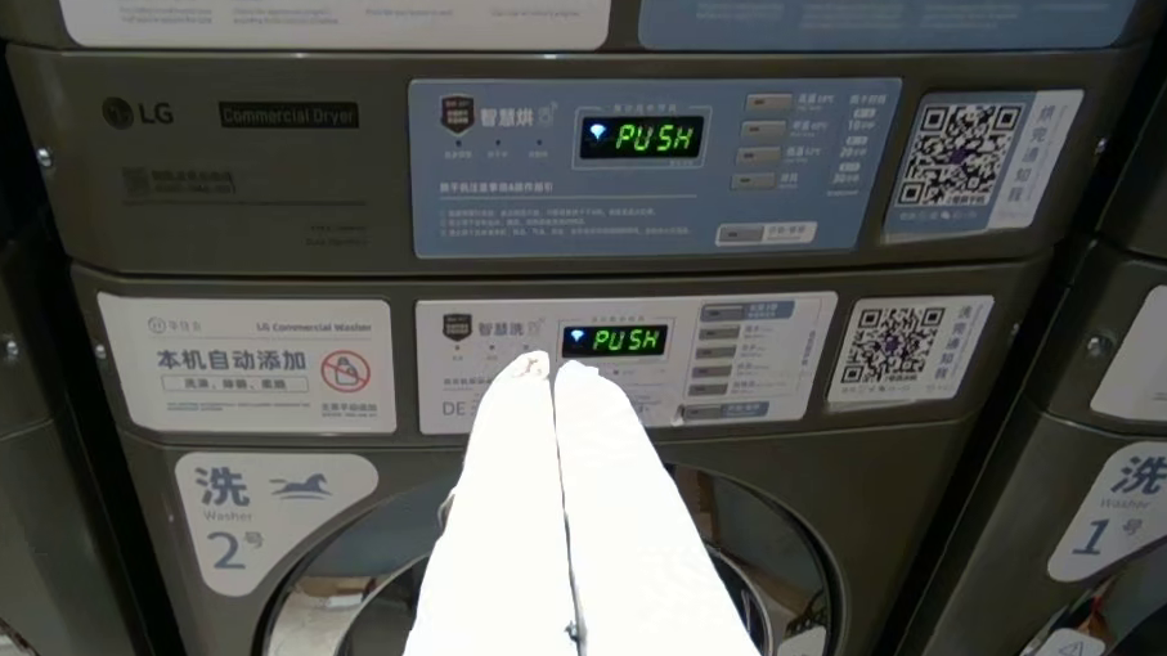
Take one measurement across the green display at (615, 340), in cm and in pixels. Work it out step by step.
Actual size ≈ 7.0 cm
Opposite edges: (561, 342), (665, 339)
Apparent size = √((665 - 561)² + (342 - 339)²) = 104 px
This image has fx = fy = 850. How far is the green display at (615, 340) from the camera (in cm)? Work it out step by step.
Depth = focal length × actual size / apparent size = 850 × 7.0 / 104 = 57.2 cm
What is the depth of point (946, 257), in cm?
55.4
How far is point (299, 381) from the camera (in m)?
0.574
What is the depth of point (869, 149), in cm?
50.0
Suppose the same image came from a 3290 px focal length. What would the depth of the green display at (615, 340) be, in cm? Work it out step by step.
Depth = focal length × actual size / apparent size = 3290 × 7.0 / 104 = 221.4 cm
